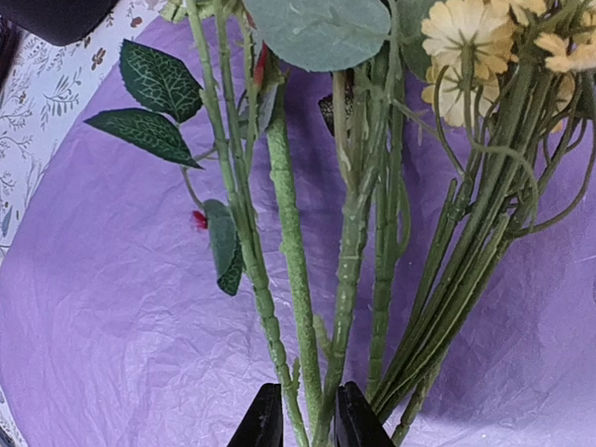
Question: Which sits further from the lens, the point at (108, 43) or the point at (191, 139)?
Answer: the point at (108, 43)

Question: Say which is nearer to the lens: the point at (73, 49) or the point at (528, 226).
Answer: the point at (528, 226)

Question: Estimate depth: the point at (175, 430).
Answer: 14.8 cm

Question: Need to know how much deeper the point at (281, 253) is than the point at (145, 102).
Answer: 3.2 cm

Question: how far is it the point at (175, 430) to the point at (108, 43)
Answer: 25.1 cm

